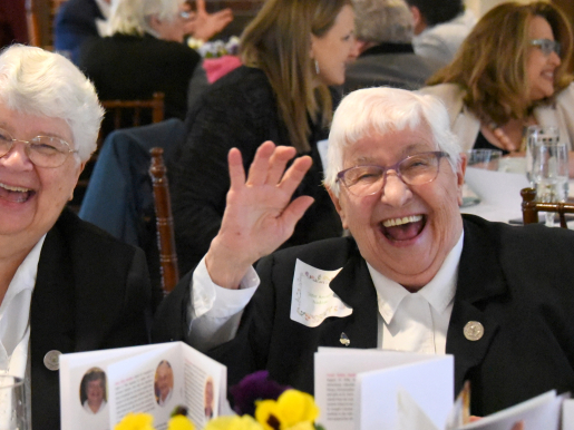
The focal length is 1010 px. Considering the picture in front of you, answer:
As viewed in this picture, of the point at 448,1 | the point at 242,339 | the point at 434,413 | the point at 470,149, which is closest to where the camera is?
the point at 434,413

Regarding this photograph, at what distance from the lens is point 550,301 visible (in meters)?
1.64

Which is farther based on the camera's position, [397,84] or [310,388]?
[397,84]

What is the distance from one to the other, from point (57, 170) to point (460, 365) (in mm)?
766

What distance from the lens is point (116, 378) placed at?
40.0 inches

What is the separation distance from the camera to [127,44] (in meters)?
4.44

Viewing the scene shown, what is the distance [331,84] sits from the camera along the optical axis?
3.38 metres

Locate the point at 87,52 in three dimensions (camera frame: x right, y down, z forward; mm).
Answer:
(-880, -716, 4443)

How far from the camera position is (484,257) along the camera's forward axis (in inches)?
67.3

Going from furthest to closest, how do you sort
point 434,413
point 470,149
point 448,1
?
point 448,1 > point 470,149 > point 434,413

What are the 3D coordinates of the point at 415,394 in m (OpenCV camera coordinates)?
(0.12, 0.17, 0.96)

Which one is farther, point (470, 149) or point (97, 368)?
point (470, 149)

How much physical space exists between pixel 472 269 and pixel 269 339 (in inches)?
13.8

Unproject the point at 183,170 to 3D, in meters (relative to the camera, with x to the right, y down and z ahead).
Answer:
(-0.31, -0.13, 3.03)

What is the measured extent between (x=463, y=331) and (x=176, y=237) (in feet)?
4.86

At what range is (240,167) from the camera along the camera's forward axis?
1.48 meters

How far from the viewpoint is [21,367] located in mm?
1630

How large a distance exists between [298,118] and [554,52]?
3.92ft

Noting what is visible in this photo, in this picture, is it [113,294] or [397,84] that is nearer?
[113,294]

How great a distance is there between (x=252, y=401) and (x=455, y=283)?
2.82ft

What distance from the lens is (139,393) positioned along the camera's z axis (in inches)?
41.4

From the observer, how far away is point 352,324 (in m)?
1.67

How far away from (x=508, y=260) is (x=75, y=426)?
883 millimetres
